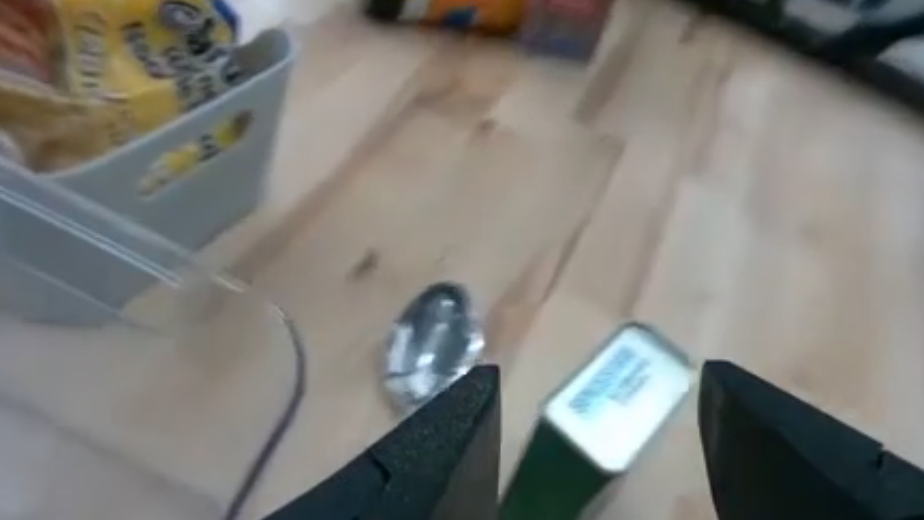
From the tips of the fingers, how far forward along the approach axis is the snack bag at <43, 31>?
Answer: 0.135 meters from the fingertips.
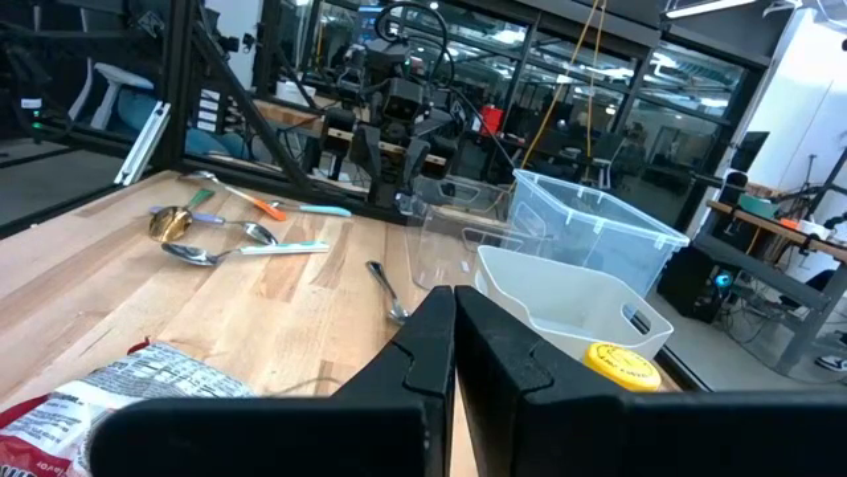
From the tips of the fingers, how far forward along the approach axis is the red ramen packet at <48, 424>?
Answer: 0.073 meters from the fingertips.
